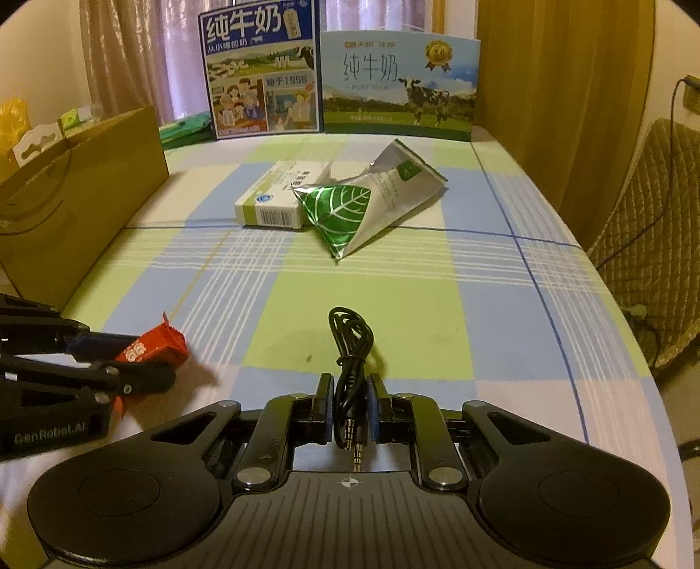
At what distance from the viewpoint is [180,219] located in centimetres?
34.5

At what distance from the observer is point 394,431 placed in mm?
91

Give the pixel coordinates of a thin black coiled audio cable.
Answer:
[352,350]

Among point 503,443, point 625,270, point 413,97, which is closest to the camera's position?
point 503,443

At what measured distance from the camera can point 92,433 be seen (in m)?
0.092

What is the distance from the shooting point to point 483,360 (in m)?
0.201

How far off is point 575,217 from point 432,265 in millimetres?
757

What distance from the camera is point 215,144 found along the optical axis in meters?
0.547

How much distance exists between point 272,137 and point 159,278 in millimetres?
396

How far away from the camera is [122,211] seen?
0.334 m

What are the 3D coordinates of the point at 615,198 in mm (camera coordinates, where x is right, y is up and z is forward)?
(753, 295, 664)

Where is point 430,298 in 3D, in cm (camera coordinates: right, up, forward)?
(6.1, 0.3, 24.4)

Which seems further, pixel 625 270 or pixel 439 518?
pixel 625 270

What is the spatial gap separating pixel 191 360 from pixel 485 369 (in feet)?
0.643

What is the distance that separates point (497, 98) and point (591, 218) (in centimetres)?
45.4

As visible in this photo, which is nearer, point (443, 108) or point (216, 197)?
point (216, 197)

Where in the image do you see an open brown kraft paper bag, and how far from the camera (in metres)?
(88, 193), 0.262 metres

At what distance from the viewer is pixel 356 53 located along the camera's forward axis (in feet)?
1.415

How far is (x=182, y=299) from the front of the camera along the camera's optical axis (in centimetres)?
24.8
